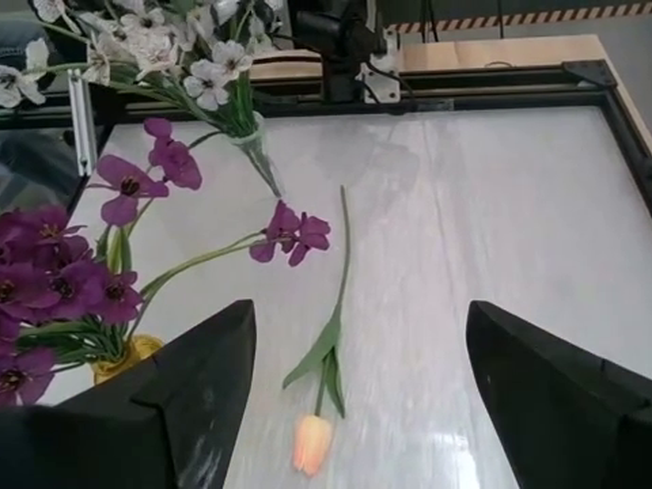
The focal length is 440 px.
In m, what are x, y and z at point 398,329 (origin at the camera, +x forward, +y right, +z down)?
(0.449, 0.074, 0.086)

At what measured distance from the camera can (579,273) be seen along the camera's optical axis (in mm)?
468

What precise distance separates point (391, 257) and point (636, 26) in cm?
240.7

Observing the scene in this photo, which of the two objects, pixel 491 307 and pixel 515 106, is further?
pixel 515 106

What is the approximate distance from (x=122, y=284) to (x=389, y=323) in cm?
29.0

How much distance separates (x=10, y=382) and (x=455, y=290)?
393 millimetres

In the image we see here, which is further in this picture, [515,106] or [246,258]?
[515,106]

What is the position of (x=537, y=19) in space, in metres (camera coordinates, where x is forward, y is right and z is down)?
(2.255, 1.084, -1.154)

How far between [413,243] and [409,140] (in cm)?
17.5

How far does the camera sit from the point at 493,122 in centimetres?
61.4

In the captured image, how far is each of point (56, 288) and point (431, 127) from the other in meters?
0.54

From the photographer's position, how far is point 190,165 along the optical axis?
252 mm

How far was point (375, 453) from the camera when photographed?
15.18 inches

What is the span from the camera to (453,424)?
0.39 meters

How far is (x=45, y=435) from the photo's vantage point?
0.04 meters

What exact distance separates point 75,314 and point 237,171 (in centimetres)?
42.6

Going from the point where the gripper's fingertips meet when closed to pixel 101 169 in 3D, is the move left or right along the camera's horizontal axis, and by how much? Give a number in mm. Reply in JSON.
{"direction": "left", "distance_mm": 108}

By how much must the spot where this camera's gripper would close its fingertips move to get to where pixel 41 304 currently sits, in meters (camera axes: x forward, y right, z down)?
(0.078, -0.132, 0.007)

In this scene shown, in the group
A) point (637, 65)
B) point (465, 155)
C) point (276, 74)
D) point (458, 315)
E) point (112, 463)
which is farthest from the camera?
point (637, 65)

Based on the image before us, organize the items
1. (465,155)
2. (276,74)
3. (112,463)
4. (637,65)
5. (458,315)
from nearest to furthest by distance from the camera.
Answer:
1. (112,463)
2. (458,315)
3. (465,155)
4. (276,74)
5. (637,65)

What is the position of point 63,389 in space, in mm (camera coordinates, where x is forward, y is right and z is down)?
(443, -269, 148)

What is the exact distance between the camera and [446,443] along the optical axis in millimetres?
384

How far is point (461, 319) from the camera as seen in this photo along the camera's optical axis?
1.473ft

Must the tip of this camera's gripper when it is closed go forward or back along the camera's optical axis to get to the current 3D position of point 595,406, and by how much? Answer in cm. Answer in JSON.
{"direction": "back", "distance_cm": 4.6}

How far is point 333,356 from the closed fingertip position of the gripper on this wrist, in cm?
33.0

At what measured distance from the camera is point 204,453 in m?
0.07

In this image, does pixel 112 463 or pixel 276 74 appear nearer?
pixel 112 463
